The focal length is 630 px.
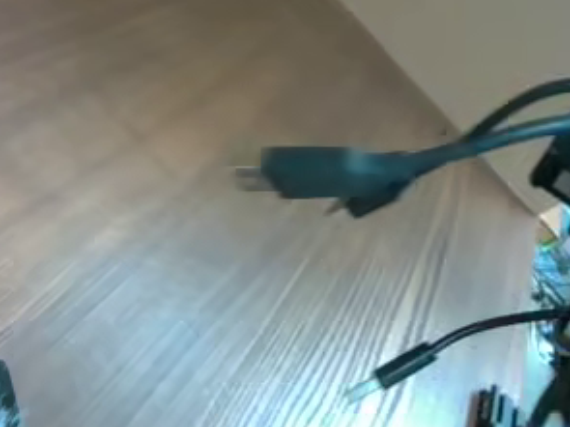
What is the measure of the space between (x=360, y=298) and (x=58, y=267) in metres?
0.27

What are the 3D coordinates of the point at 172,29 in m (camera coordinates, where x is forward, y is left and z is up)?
(0.591, 0.106, 0.174)

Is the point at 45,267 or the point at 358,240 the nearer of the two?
the point at 45,267

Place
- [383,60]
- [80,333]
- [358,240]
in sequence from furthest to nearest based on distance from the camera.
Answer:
[383,60], [358,240], [80,333]

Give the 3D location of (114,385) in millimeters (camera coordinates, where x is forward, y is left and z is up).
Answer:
(387, 101, -102)

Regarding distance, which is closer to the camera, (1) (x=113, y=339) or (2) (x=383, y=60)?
(1) (x=113, y=339)

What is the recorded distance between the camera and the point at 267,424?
1.449ft

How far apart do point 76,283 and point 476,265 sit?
0.49m

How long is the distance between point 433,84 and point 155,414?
2.116 feet

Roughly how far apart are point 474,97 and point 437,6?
0.454 feet

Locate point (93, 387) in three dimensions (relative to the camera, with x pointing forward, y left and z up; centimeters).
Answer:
(37.8, 11.1, -10.1)

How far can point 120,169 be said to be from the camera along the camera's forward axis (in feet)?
1.54

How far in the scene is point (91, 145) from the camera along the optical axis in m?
0.46

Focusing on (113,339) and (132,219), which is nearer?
(113,339)

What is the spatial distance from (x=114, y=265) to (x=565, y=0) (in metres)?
0.65

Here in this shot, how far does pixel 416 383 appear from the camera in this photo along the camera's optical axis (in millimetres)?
562

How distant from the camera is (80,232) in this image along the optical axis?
1.386ft

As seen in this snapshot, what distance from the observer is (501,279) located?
75.7 cm

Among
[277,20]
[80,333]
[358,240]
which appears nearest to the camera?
[80,333]

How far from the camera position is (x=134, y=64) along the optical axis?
53.4 cm

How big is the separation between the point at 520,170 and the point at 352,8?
34.0cm

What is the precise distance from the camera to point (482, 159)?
89.9 centimetres

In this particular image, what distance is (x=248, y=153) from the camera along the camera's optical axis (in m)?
0.57
